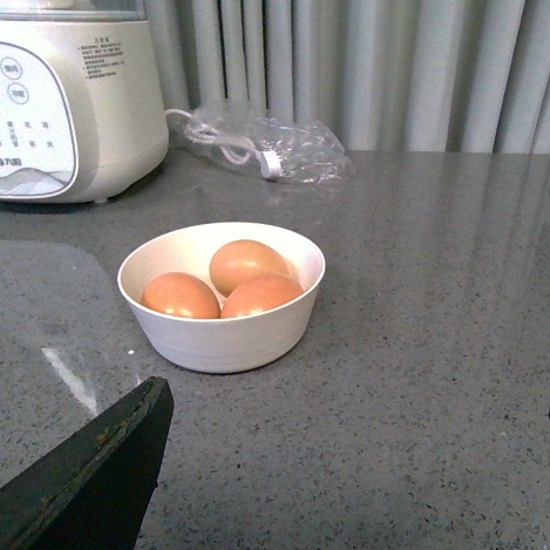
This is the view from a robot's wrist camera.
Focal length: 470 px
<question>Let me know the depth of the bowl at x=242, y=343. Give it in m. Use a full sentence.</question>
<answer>The distance from the camera to the bowl at x=242, y=343 is 0.238 meters.</answer>
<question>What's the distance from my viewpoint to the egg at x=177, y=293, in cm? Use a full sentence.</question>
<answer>From the viewpoint of this photo, the egg at x=177, y=293 is 25.3 centimeters away.</answer>
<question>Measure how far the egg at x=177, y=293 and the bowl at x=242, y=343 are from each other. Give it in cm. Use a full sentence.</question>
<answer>In the real scene, the egg at x=177, y=293 and the bowl at x=242, y=343 are separated by 4.7 centimeters, point to point.</answer>
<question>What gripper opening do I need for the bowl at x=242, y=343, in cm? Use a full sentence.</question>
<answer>A gripper closing on the bowl at x=242, y=343 needs an opening of about 10.2 centimeters.</answer>
